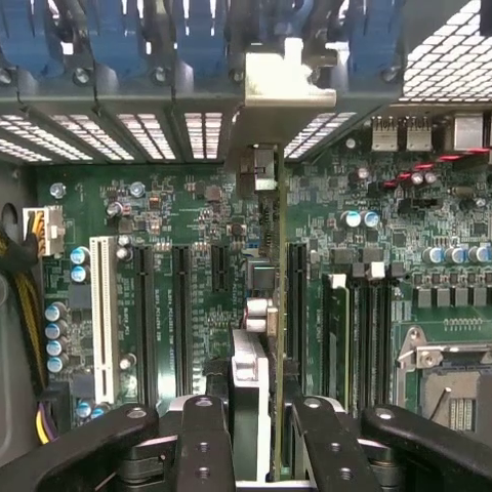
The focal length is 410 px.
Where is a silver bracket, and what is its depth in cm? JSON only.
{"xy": [280, 83], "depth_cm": 10.3}
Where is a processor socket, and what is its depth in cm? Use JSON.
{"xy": [456, 383], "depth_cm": 22.3}
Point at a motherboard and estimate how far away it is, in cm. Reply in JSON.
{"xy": [164, 204], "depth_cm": 21.4}
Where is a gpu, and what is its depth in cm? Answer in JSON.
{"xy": [253, 390], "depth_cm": 12.3}
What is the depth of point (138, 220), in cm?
21.4
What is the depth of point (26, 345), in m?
0.207
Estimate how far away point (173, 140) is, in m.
0.160
